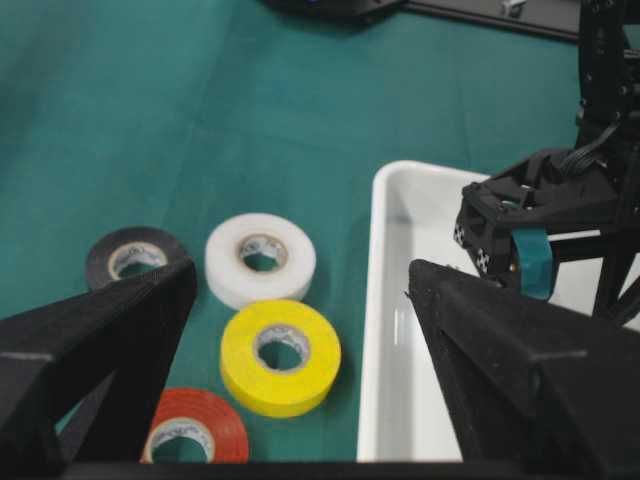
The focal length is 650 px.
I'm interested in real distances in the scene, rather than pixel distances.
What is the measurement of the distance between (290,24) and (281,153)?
19.8 centimetres

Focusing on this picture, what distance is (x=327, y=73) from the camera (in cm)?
61.8

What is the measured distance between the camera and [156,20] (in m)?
0.63

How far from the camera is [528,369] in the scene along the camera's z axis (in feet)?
0.29

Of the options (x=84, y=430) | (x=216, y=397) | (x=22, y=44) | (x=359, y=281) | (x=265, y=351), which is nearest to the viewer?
(x=84, y=430)

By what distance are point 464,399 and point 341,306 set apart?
1.049 ft

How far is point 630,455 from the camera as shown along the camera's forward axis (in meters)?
0.08

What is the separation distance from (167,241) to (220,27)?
0.975 feet

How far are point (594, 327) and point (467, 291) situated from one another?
0.03 metres

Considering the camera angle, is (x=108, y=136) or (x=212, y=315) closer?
(x=212, y=315)

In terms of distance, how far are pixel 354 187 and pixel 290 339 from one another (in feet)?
0.53

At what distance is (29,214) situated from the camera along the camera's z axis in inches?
17.64

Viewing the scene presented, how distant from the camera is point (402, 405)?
1.309ft

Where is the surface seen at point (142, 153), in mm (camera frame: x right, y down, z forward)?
(-136, -75, 506)

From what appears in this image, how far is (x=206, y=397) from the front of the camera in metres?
0.36

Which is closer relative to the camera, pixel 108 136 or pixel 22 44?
pixel 108 136

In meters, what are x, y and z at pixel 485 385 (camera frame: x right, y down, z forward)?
(0.032, 0.026, 0.125)

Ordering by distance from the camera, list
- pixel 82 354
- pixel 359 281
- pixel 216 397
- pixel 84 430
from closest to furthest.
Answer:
pixel 82 354 < pixel 84 430 < pixel 216 397 < pixel 359 281

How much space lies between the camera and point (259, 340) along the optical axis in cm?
39.8

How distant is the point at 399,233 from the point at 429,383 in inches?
5.02

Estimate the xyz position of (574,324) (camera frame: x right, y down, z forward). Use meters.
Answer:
(0.040, 0.012, 0.100)

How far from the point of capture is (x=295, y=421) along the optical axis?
1.254ft

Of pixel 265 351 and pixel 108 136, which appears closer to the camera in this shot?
pixel 265 351
